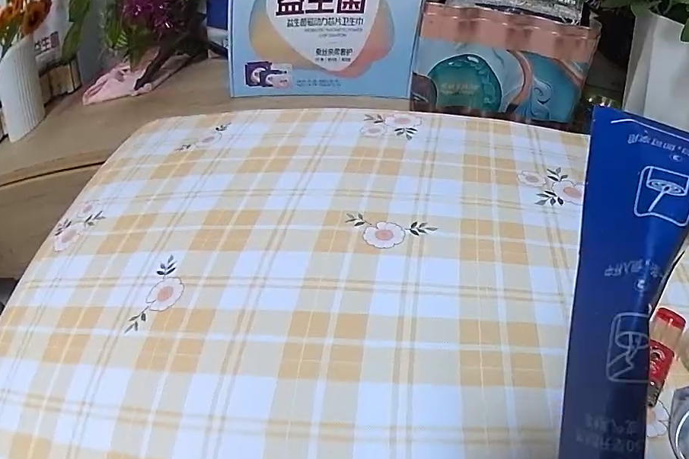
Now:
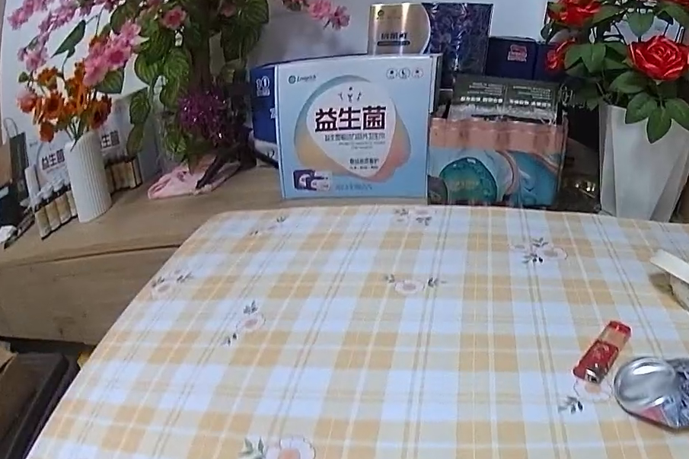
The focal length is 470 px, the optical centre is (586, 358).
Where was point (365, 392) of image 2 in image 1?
[326, 423]
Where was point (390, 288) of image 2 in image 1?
[356, 235]
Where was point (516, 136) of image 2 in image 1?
[536, 35]
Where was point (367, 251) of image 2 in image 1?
[327, 176]
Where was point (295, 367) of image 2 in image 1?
[222, 374]
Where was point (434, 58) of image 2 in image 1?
out of view
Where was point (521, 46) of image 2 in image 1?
out of view
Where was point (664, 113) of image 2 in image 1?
out of view
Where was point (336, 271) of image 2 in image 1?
[283, 206]
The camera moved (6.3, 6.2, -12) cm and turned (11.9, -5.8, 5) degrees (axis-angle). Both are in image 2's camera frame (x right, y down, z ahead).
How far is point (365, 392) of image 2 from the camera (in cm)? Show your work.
Match in image 1: (326, 423)
Lens distortion: too large to triangulate
Depth ≈ 33.0 cm
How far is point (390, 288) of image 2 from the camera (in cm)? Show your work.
Match in image 1: (356, 235)
Lens distortion: too large to triangulate
Depth ≈ 43.9 cm
